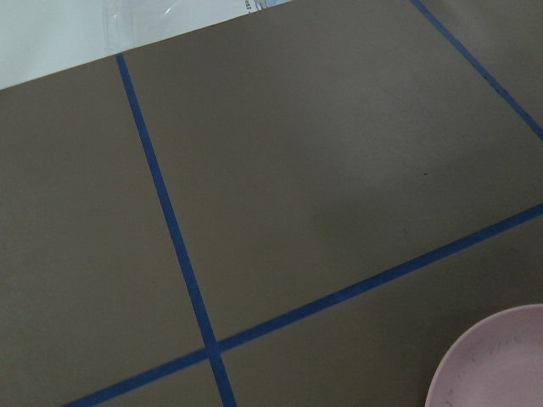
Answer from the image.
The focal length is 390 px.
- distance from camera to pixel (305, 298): 340 mm
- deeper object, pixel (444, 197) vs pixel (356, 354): pixel (444, 197)
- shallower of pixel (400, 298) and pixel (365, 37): pixel (400, 298)
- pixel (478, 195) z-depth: 385 mm
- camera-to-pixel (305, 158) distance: 409 mm
